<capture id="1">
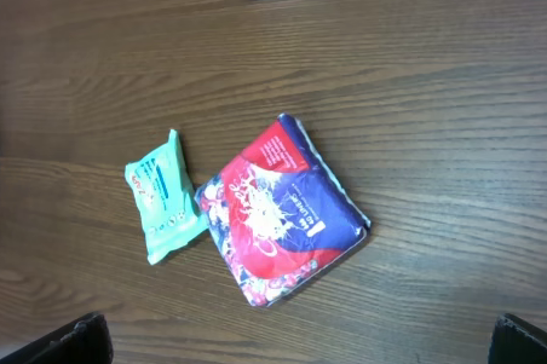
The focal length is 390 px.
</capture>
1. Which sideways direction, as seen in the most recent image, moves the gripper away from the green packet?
right
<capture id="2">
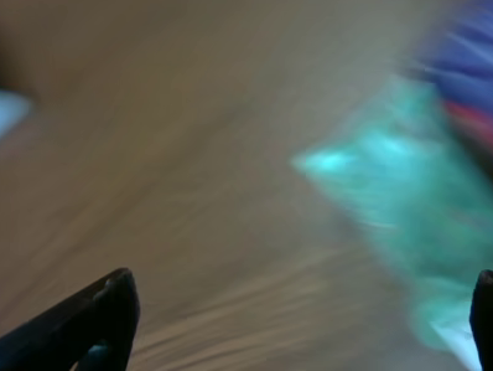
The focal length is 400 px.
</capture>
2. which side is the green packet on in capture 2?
right
